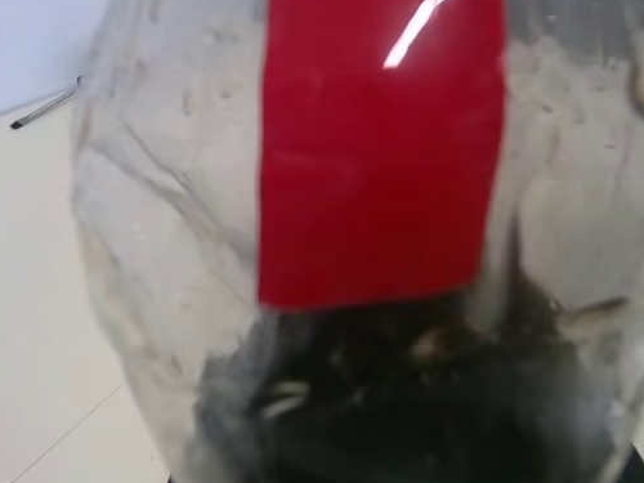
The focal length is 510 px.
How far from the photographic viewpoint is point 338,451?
6.8 cm

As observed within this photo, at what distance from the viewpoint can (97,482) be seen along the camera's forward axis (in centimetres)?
19.2

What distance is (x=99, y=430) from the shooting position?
8.25 inches

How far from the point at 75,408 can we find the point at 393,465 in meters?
0.197

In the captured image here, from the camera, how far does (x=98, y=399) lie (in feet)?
0.727

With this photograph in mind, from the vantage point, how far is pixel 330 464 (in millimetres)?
64

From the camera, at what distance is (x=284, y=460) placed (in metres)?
0.066

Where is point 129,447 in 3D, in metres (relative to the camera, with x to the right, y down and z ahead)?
(-0.076, 0.082, 0.203)

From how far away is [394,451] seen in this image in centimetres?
6.8

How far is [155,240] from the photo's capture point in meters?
0.177

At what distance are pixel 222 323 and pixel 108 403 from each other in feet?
0.374

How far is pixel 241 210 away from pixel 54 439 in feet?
0.454

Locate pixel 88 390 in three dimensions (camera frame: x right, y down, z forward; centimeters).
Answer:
(-10.3, 6.6, 22.6)

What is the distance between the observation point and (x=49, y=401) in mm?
224

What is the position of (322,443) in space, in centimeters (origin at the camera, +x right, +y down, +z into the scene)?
(0.0, 2.8, 7.0)
